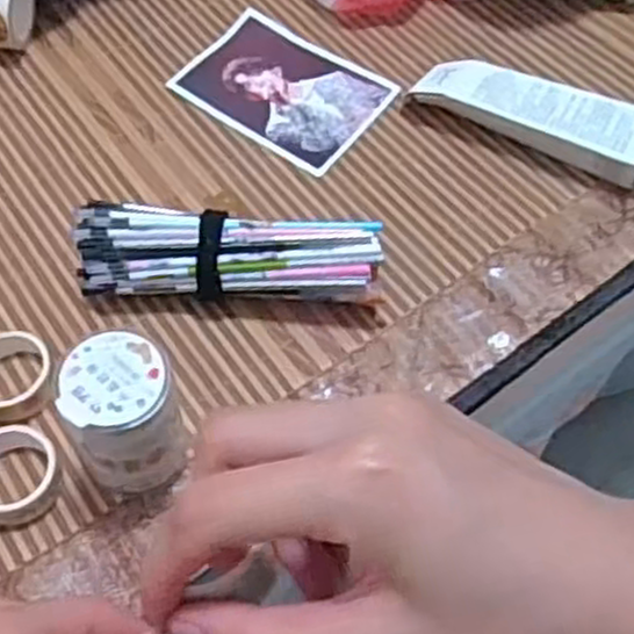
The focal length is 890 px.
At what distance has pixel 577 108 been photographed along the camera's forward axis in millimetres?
437

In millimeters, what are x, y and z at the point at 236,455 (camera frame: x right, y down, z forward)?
(-22, 38, 246)

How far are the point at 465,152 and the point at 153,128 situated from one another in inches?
6.47

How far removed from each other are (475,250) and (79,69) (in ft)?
0.806

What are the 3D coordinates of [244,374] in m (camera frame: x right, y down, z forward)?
(-0.032, 0.024, 0.393)

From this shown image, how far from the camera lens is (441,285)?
0.413 metres

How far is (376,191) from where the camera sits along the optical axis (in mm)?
445

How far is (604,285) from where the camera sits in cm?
40.6

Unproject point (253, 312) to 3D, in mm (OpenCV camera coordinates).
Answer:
(-29, -3, 407)

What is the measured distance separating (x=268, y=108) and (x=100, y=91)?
0.095 m

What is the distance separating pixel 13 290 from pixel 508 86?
0.868 feet

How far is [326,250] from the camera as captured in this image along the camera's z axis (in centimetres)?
38.7

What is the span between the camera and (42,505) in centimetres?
36.0

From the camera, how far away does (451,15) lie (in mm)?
514

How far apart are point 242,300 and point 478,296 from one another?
0.109 meters

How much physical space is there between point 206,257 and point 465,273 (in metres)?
0.121

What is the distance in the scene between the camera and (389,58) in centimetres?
49.7

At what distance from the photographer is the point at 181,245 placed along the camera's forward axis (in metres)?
0.388
